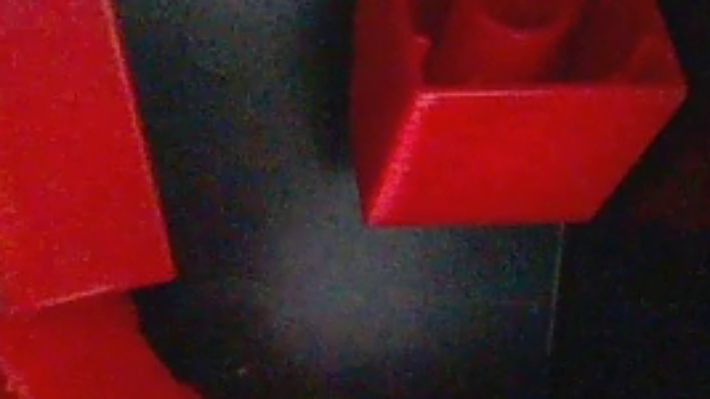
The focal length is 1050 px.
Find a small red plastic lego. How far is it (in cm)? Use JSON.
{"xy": [517, 67], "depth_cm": 11.8}
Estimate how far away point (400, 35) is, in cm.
11.9
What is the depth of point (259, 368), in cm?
15.5
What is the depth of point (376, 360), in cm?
15.7
